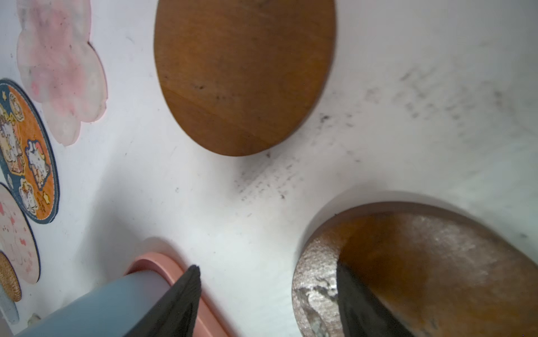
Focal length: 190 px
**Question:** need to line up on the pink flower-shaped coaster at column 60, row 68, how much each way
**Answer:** Left: 7.8 inches, then up: 3.4 inches

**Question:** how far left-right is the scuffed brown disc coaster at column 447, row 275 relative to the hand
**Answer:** Right: 2.9 inches

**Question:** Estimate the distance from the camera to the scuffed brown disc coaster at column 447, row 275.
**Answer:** 3.1 inches

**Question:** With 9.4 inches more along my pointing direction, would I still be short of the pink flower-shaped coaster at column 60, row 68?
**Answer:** Nope

